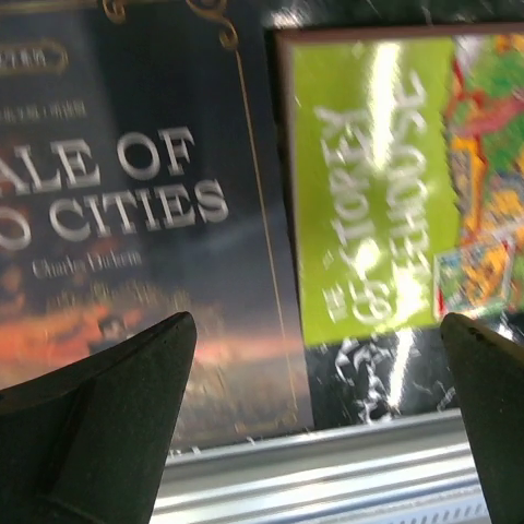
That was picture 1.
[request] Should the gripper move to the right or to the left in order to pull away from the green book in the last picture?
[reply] left
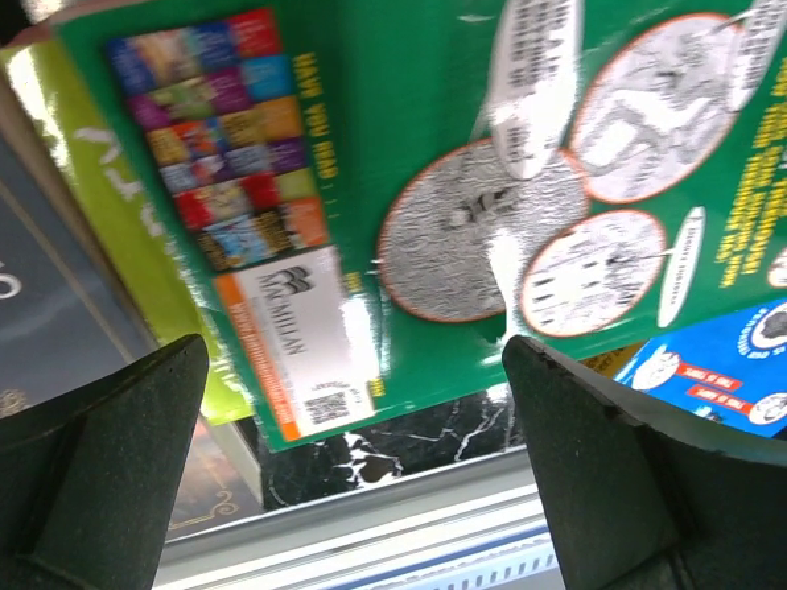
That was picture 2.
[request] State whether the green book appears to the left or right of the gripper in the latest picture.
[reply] left
